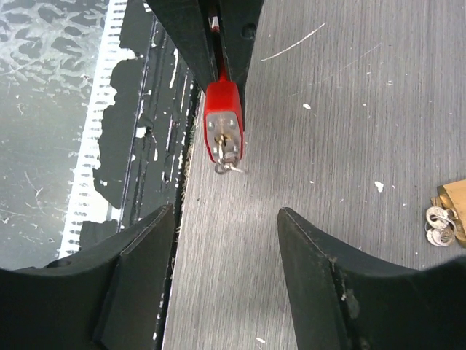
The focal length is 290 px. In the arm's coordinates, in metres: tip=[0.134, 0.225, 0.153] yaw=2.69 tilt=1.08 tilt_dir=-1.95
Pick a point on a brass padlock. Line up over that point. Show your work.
Brass padlock: at (452, 193)
Spot straight below the gripper: (246, 223)
Gap right in the picture: about 0.181 m
Gap up in the picture: about 0.023 m
Picture right, in the arm's axes = (cos(yaw), sin(yaw)) = (cos(2.69), sin(2.69)) = (-0.900, 0.436)
Picture up, in the arm's axes = (-sin(yaw), cos(yaw)) = (-0.436, -0.900)
Move = gap right * picture right + gap up * picture up = 0.181 * (-0.900, 0.436) + 0.023 * (-0.436, -0.900) = (-0.173, 0.058) m
New position = tip + move = (0.134, 0.225) + (-0.173, 0.058) = (-0.039, 0.283) m
Length of the move = sqrt((-0.173)^2 + 0.058^2) = 0.182 m
Lined up before moving (within 0.02 m)? 0.182 >= 0.02, so no
